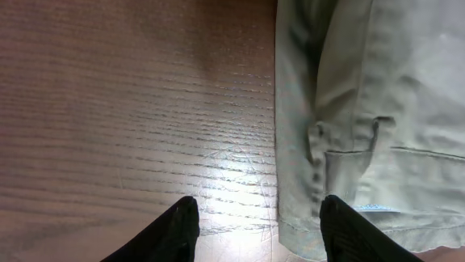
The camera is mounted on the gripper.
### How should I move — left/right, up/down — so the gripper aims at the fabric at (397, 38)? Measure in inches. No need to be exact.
3in to the right / 2in up.

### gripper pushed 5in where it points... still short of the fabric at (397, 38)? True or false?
False.

